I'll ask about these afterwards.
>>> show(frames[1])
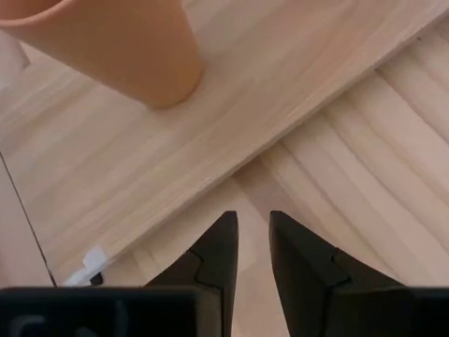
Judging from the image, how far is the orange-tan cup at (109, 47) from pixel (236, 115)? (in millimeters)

103 mm

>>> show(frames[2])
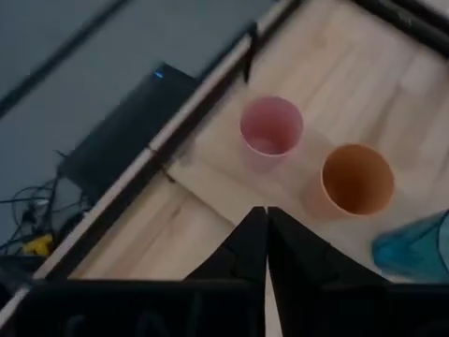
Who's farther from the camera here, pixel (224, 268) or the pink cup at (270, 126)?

the pink cup at (270, 126)

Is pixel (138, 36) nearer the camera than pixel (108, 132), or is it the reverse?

pixel (108, 132)

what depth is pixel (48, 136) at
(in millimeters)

1426 mm

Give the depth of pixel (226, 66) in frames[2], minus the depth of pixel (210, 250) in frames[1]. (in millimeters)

456 mm

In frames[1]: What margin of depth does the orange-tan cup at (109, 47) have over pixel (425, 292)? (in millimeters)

106 mm

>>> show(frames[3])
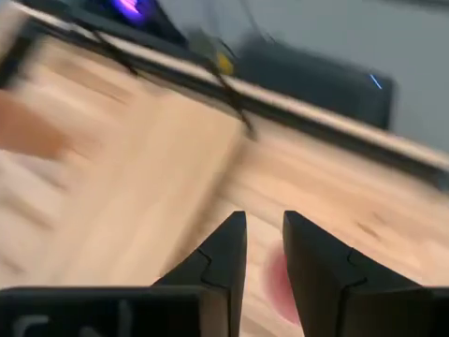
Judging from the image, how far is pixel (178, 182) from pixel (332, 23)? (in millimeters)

1348 mm

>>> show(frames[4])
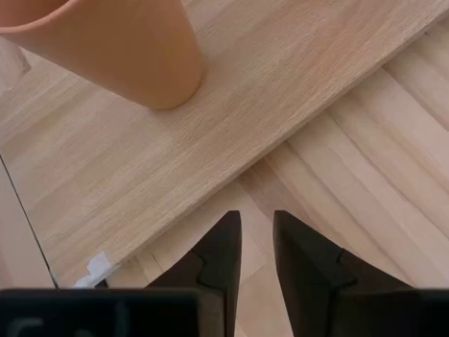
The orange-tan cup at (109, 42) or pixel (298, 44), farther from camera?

pixel (298, 44)

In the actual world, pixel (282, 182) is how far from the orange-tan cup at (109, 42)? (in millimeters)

157 mm

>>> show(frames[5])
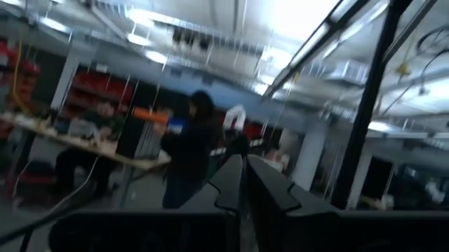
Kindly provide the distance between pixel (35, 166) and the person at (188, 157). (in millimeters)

1873 mm

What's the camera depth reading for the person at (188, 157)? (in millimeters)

1742 mm

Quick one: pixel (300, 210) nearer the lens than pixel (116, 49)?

yep

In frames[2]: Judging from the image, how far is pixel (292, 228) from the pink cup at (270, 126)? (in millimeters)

364 mm

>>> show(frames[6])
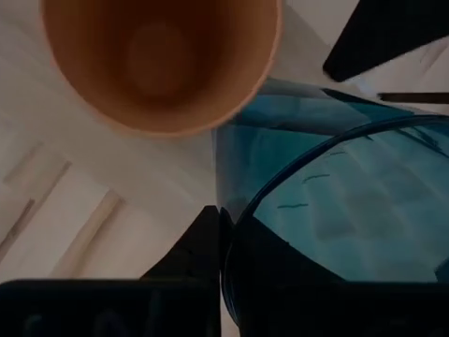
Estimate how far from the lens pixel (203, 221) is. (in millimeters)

90 mm

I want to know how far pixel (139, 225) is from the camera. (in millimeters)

287 mm

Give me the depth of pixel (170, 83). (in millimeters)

231 mm

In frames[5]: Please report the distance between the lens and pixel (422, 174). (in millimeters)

4143 mm

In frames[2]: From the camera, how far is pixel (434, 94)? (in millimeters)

553 mm

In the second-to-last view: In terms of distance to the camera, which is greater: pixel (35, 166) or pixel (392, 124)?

pixel (392, 124)

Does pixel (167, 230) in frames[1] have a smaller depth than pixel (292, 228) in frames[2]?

nope

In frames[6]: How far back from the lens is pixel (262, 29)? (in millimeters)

127 mm

